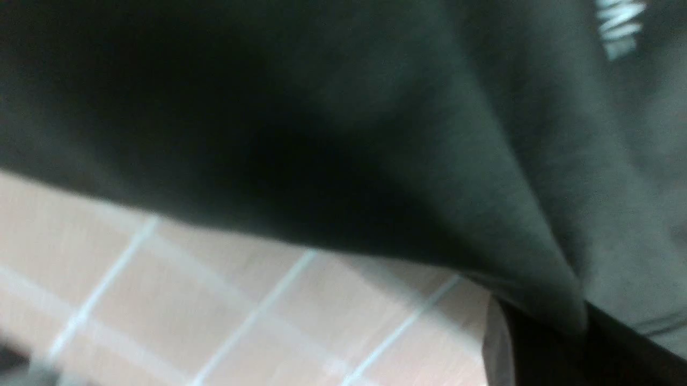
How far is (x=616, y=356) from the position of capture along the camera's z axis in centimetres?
8.3

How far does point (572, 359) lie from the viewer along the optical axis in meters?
0.085

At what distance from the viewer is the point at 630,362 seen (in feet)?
0.259

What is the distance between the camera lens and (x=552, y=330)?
92mm

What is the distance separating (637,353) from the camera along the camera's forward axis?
80 mm
